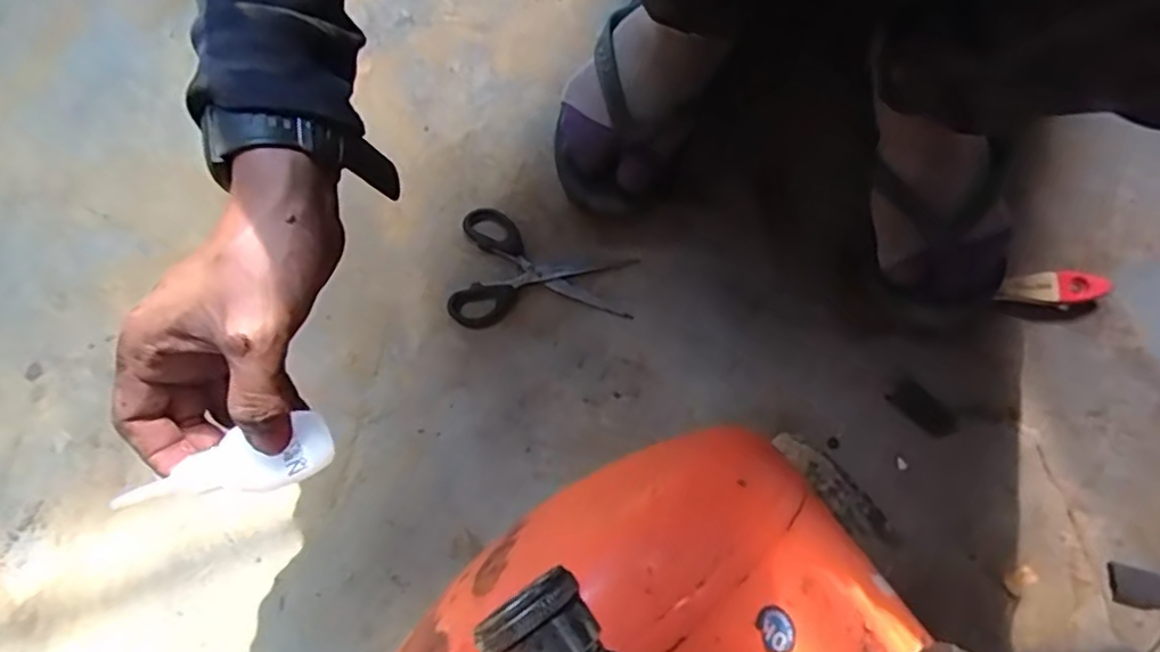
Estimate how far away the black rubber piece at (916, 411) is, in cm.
50.2
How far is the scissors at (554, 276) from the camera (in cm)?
52.0
